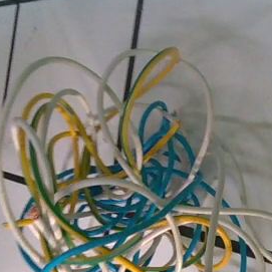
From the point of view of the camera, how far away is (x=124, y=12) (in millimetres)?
181

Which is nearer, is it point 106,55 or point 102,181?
point 102,181

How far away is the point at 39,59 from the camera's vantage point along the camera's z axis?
0.735 feet

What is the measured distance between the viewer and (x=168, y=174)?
0.445 ft

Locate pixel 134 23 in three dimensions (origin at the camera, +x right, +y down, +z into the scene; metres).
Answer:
(0.000, -0.048, 0.176)

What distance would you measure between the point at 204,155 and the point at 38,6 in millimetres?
143

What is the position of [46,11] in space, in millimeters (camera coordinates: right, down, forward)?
(-46, -66, 224)

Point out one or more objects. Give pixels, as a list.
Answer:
- cables (119, 212)

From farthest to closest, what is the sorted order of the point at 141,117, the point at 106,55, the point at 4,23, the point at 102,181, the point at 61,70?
1. the point at 4,23
2. the point at 61,70
3. the point at 106,55
4. the point at 141,117
5. the point at 102,181

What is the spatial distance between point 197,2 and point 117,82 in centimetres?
5.0

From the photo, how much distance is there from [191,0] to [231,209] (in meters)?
0.083

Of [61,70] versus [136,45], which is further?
[61,70]

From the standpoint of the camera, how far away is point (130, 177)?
0.130m

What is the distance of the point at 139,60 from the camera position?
0.172 metres

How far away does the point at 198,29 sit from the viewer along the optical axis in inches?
5.97

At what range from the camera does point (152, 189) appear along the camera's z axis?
136mm

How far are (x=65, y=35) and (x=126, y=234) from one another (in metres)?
0.127

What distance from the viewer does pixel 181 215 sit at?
127mm
